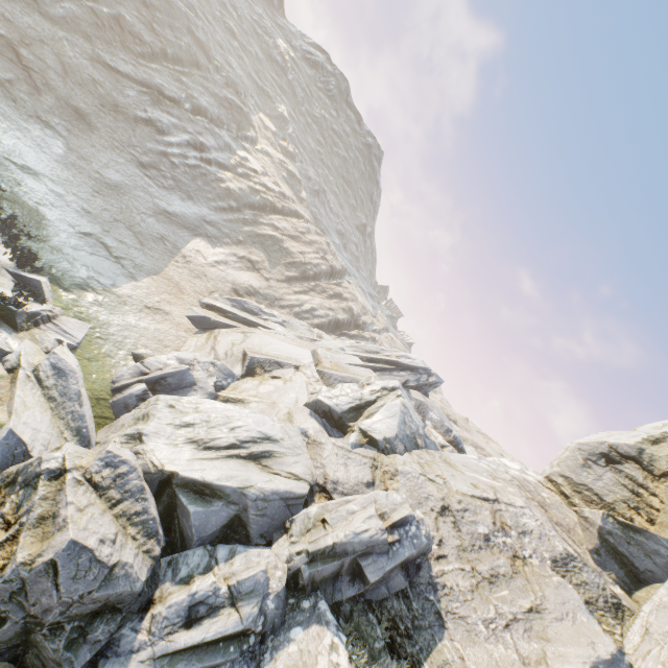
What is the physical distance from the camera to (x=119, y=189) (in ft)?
72.3

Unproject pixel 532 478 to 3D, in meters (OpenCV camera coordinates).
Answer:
(9.72, 7.07, 16.33)

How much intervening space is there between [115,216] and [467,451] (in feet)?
80.9

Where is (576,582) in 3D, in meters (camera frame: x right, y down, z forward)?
(7.66, 7.85, 10.54)

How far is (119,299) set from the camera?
16516 millimetres

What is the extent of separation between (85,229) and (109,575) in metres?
17.6

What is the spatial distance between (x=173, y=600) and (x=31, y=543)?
9.89 ft

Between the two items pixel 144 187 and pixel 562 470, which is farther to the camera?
pixel 144 187

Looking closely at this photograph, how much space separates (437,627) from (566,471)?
1073cm

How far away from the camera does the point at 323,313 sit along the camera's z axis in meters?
33.9

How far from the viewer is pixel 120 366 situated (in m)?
13.8

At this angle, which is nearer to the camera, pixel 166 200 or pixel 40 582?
pixel 40 582

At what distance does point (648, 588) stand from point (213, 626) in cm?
1360

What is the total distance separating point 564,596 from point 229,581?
9.45m

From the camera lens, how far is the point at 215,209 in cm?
3025

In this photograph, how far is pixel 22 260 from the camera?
12867 mm

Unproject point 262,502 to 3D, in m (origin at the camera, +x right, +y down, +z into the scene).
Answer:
(-2.05, 4.83, 9.57)

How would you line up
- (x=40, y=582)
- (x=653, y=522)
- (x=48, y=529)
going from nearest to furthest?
(x=40, y=582), (x=48, y=529), (x=653, y=522)

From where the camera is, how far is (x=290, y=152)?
5647 centimetres

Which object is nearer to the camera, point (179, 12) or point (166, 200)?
point (166, 200)

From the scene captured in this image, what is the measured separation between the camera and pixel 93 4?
26344 millimetres

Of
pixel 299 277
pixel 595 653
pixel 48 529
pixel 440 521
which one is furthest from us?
pixel 299 277

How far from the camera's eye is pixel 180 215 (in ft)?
85.1
